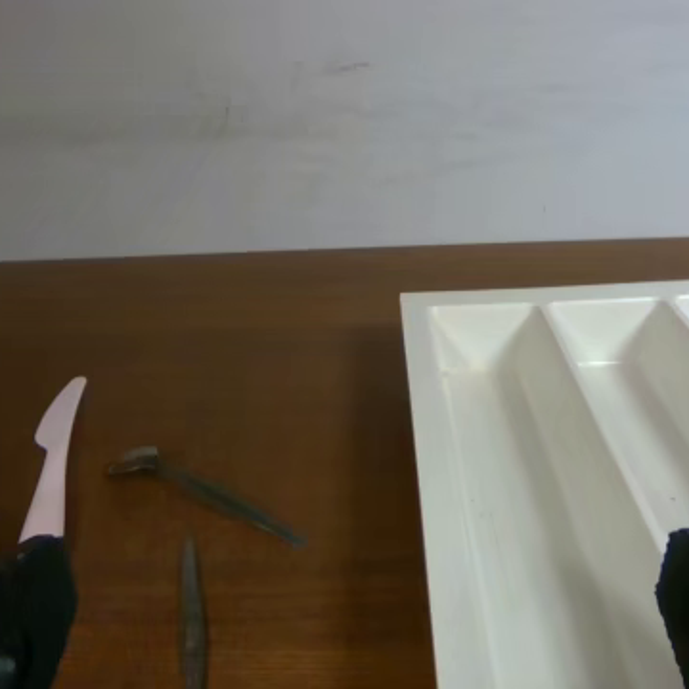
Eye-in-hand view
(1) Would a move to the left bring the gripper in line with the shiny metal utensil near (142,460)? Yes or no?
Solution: yes
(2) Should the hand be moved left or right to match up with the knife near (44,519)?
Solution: left
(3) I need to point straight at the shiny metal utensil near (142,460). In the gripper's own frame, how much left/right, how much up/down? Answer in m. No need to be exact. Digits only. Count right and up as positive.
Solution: -0.13, -0.15
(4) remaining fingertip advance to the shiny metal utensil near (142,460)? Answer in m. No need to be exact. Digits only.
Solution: 0.23
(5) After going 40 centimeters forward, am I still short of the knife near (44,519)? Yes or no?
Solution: no
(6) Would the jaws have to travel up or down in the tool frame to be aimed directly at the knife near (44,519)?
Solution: down
